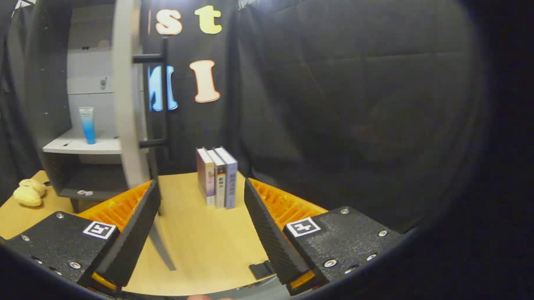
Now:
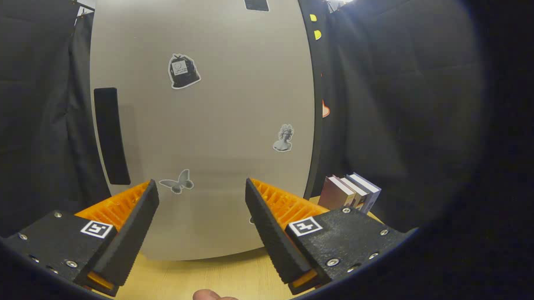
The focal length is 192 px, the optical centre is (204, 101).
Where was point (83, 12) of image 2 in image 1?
[20, 5]
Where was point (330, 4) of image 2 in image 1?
[240, 2]
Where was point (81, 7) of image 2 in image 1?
[20, 0]
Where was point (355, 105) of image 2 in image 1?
[246, 92]
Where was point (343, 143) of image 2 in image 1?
[235, 126]
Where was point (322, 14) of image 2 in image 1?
[229, 10]
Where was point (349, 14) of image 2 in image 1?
[251, 10]
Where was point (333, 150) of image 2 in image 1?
[222, 131]
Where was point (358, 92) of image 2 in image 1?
[249, 81]
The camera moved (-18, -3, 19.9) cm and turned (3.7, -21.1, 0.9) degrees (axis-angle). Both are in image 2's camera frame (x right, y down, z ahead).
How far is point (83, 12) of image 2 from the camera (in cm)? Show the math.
Same point in image 1: (20, 5)
Lens distortion: too large to triangulate
Depth ≈ 104.1 cm
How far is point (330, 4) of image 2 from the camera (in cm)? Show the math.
Same point in image 1: (240, 2)
Lens distortion: too large to triangulate
Depth ≈ 103.6 cm
